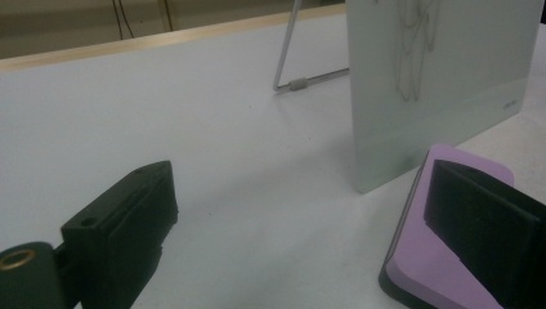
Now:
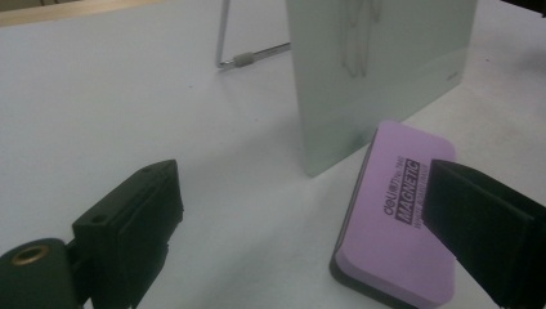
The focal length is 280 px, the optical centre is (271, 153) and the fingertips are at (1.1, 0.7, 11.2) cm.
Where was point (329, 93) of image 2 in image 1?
[382, 114]
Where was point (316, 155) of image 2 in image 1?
[366, 172]
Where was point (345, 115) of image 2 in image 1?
[398, 136]
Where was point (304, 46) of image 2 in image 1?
[361, 71]
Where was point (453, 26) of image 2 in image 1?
[511, 56]
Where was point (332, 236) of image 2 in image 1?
[382, 250]
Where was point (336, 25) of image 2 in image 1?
[392, 52]
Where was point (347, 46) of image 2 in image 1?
[401, 72]
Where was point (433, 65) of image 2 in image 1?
[488, 93]
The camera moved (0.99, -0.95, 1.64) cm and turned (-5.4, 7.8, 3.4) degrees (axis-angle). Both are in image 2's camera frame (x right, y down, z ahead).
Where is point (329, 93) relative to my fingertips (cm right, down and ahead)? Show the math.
Same point in image 1: (382, 114)
Lens distortion: small
With the camera's turn undone = (382, 114) rotated by (5.4, -7.8, -3.4) degrees = (338, 84)
Shift in x = 338 - 329 = 9 px, too small to triangulate
Depth by eye ≈ 16.7 cm
Right of the camera = (x - centre x) × depth / focal length = (329 - 271) × 16.7 / 280 = 3.5 cm
Down from the camera = (y - centre y) × depth / focal length = (93 - 153) × 16.7 / 280 = -3.6 cm
Offset = (right, down, depth) - fingertips = (3.5, -3.6, 16.7) - (1.1, 0.7, 11.2) = (2.4, -4.3, 5.5) cm
Would closing now pinch that exact spot? no
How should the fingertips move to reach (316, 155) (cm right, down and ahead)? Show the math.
Same point in image 1: (366, 172)
Lens distortion: small
With the camera's turn undone = (366, 172) rotated by (5.4, -7.8, -3.4) degrees = (325, 141)
Shift in y = 141 - 155 = -14 px
Pixels from centre = 141 - 153 = -12 px
Depth = (focal length × move down - pixels from centre × move ahead) / shift = (280 × (-0.95) - (-12) × 1.64) / (-14) = (-266 - (-19.68)) / (-14) = -246.32 / (-14) = 17.6 cm
Right of the camera = (x - centre x) × depth / focal length = (316 - 271) × 17.6 / 280 = 2.8 cm
Down from the camera = (y - centre y) × depth / focal length = (155 - 153) × 17.6 / 280 = 0.1 cm
Offset = (right, down, depth) - fingertips = (2.8, 0.1, 17.6) - (1.1, 0.7, 11.2) = (1.7, -0.6, 6.4) cm
Would closing now pinch that exact spot? no
